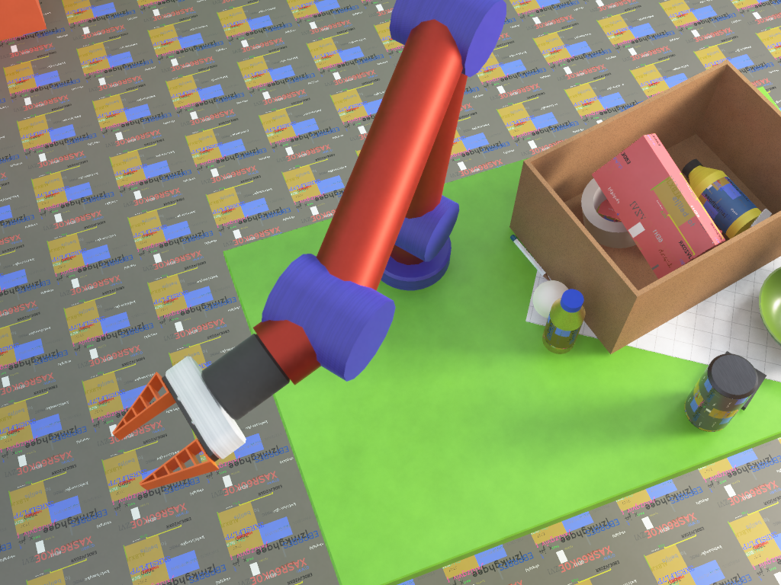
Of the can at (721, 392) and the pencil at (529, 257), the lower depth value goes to the can.
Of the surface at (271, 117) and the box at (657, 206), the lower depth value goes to the box at (657, 206).
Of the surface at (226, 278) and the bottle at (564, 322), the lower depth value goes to the bottle at (564, 322).
